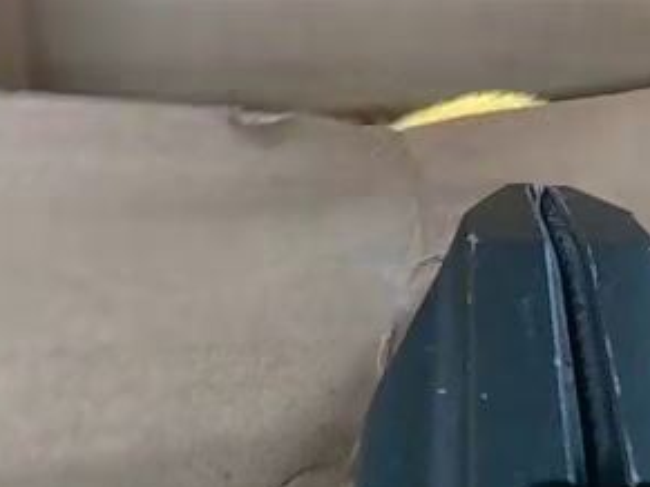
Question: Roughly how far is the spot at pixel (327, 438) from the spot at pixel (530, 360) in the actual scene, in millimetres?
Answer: 33 millimetres

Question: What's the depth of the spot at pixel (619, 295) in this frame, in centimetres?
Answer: 6.8 centimetres

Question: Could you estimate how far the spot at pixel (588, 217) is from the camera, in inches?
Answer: 3.1 inches

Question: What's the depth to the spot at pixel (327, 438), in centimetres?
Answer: 9.2 centimetres

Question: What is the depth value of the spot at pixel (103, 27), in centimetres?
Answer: 21.3 centimetres

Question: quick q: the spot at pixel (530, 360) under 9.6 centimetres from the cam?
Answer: yes

